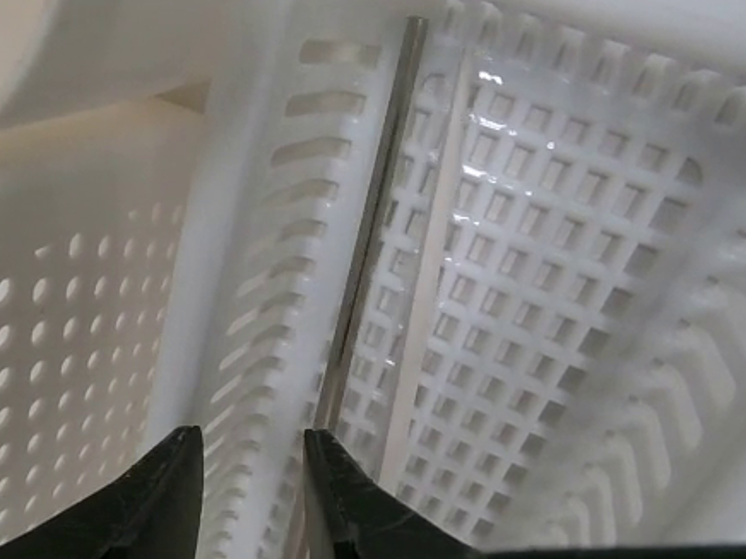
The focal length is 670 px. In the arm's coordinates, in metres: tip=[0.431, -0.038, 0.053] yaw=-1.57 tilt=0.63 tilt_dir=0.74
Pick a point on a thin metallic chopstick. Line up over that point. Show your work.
Thin metallic chopstick: at (331, 395)
Going straight down, the gripper lands at: (299, 391)
Gap right in the picture ~ 0.008 m
Gap up in the picture ~ 0.000 m
Picture right, in the arm's axes = (cos(yaw), sin(yaw)) = (cos(-1.57), sin(-1.57)) = (0.001, -1.000)
Picture up, in the arm's axes = (-sin(yaw), cos(yaw)) = (1.000, 0.001)
Move = gap right * picture right + gap up * picture up = 0.008 * (0.001, -1.000) + 0.000 * (1.000, 0.001) = (0.000, -0.008) m
Target = tip + move = (0.431, -0.038) + (0.000, -0.008) = (0.431, -0.046) m
Length of the move = sqrt(0.000**2 + (-0.008)**2) = 0.008 m
Lined up already (within 0.02 m)? 0.008 < 0.02, so yes
